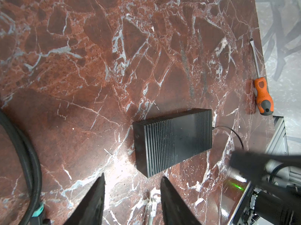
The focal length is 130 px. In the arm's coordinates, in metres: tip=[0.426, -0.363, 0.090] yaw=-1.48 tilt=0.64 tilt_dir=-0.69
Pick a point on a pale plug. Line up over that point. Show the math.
Pale plug: pixel (150, 204)
Where the gripper would land: (103, 153)
Error right in the picture ≈ 0.075 m
Error up in the picture ≈ -0.090 m
Picture right, in the arm's axes = (cos(yaw), sin(yaw)) = (cos(-1.48), sin(-1.48)) = (0.091, -0.996)
Picture up, in the arm's axes = (-sin(yaw), cos(yaw)) = (0.996, 0.091)
Move = error right × picture right + error up × picture up = 0.075 × (0.091, -0.996) + (-0.090) × (0.996, 0.091) = (-0.083, -0.083) m
New position = tip + move = (0.426, -0.363) + (-0.083, -0.083) = (0.343, -0.446) m
Length of the move = √((-0.083)² + (-0.083)²) = 0.117 m
Lined up before moving (within 0.02 m)? 0.117 ≥ 0.02, so no
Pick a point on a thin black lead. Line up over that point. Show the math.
Thin black lead: pixel (227, 126)
Where the gripper would land: (103, 153)
Error right in the picture ≈ 0.293 m
Error up in the picture ≈ 0.012 m
Picture right, in the arm's axes = (cos(yaw), sin(yaw)) = (cos(-1.48), sin(-1.48)) = (0.091, -0.996)
Picture up, in the arm's axes = (-sin(yaw), cos(yaw)) = (0.996, 0.091)
Move = error right × picture right + error up × picture up = 0.293 × (0.091, -0.996) + 0.012 × (0.996, 0.091) = (0.039, -0.291) m
New position = tip + move = (0.426, -0.363) + (0.039, -0.291) = (0.465, -0.654) m
Length of the move = √(0.039² + (-0.291)²) = 0.294 m
Lined up before moving (within 0.02 m)? 0.294 ≥ 0.02, so no
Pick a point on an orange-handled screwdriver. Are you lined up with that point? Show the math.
Orange-handled screwdriver: pixel (263, 97)
Where the gripper would land: (103, 153)
Error right in the picture ≈ 0.422 m
Error up in the picture ≈ 0.079 m
Picture right, in the arm's axes = (cos(yaw), sin(yaw)) = (cos(-1.48), sin(-1.48)) = (0.091, -0.996)
Picture up, in the arm's axes = (-sin(yaw), cos(yaw)) = (0.996, 0.091)
Move = error right × picture right + error up × picture up = 0.422 × (0.091, -0.996) + 0.079 × (0.996, 0.091) = (0.117, -0.413) m
New position = tip + move = (0.426, -0.363) + (0.117, -0.413) = (0.543, -0.776) m
Length of the move = √(0.117² + (-0.413)²) = 0.429 m
Lined up (within 0.02 m)? 0.429 ≥ 0.02, so no
